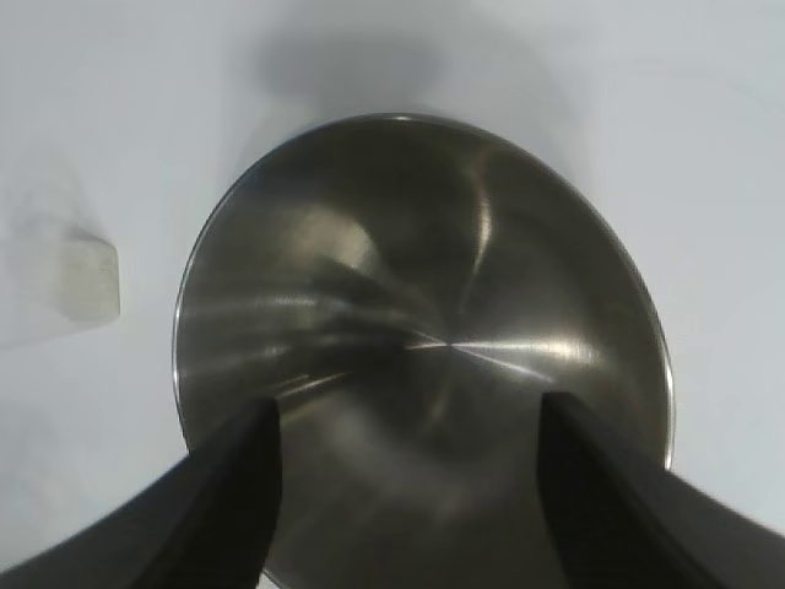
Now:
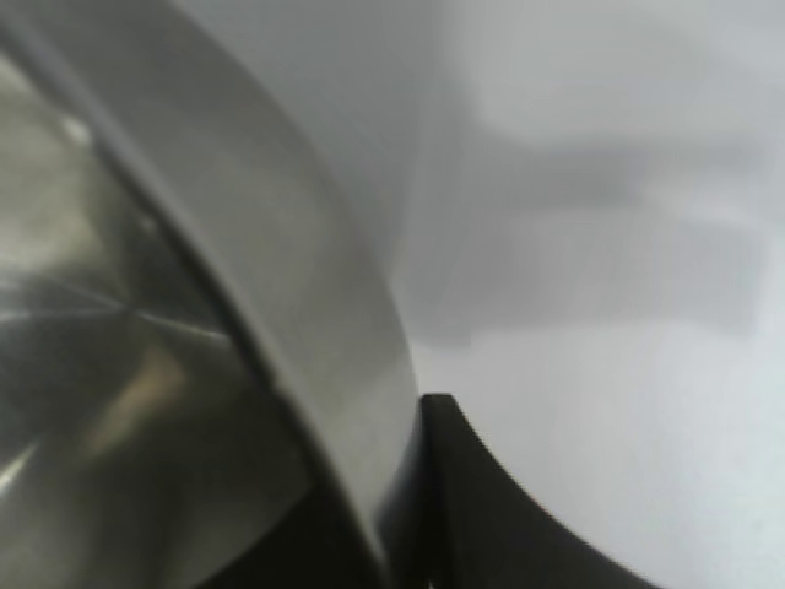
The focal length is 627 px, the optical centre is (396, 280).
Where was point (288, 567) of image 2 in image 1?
on the gripper
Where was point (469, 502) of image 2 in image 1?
on the gripper
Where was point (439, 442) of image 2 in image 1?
on the gripper
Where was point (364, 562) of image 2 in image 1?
on the gripper
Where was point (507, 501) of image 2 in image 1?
on the gripper
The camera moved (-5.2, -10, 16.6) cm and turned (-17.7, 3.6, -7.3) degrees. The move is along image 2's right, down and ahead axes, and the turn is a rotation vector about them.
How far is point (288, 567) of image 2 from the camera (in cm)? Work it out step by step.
Same point in image 1: it moves with the camera, so can't triangulate
Depth ~ 6.6 cm
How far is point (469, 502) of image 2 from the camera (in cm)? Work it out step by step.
Same point in image 1: it moves with the camera, so can't triangulate
Depth ~ 8.1 cm
